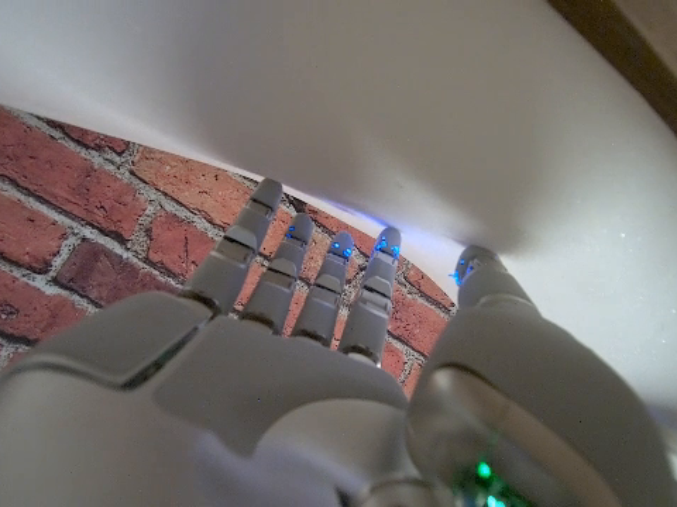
Prompt: point (17, 151) further than 50 cm from cam
Response: No.

Prompt: depth from camera for point (59, 295)
Reply in plain English.
Response: Point (59, 295) has a depth from the camera of 33.6 cm.

Prompt: Point (150, 217) is how far from the camera? Reply in plain English.
Response: The depth of point (150, 217) is 34.8 cm.

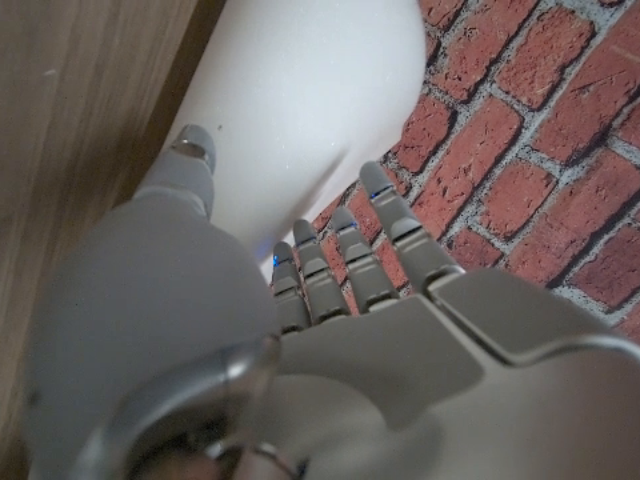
Prompt: point (535, 55) further than 20 cm from cam
Response: Yes.

Prompt: depth from camera for point (490, 46)
Reply in plain English.
Response: Point (490, 46) has a depth from the camera of 38.4 cm.

Prompt: Point (547, 130) is how far from the camera? Reply in plain English.
Response: The depth of point (547, 130) is 38.3 cm.

